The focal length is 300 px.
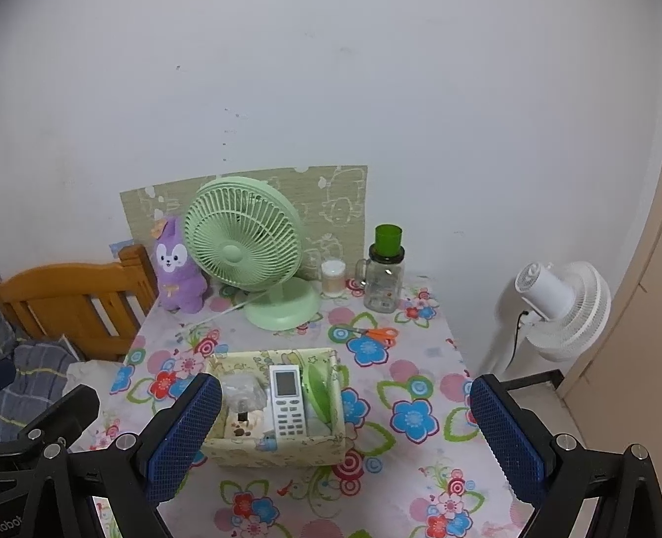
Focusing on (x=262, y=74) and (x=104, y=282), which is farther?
(x=104, y=282)

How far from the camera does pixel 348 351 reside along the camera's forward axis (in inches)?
22.20

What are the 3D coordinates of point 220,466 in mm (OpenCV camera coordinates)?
(-173, 294, 367)

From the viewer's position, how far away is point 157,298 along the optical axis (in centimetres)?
71.8

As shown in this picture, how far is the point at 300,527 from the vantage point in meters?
0.29

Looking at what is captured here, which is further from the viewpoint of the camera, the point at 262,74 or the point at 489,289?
the point at 489,289

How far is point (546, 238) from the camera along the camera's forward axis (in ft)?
2.40

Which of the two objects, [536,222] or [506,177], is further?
[536,222]

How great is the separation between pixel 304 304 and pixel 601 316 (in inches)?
28.69

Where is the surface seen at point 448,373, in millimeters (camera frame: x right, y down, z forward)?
(216, 191, 504)

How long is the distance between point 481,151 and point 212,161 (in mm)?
601

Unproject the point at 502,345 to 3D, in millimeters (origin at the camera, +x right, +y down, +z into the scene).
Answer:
(639, 276, 974)

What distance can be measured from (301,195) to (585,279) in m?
0.76

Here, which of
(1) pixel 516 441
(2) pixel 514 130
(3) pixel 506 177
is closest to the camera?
(1) pixel 516 441

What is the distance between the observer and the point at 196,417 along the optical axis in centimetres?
8.3

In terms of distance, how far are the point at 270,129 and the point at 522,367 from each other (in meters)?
1.34

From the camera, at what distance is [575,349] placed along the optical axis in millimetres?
554

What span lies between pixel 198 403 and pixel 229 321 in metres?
0.59

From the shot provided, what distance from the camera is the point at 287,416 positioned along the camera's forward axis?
37.9 cm

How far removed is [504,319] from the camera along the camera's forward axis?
897mm

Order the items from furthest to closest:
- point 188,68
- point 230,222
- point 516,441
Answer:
point 188,68
point 230,222
point 516,441

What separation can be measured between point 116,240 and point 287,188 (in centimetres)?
49.2

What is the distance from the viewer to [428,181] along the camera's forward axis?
64.4cm
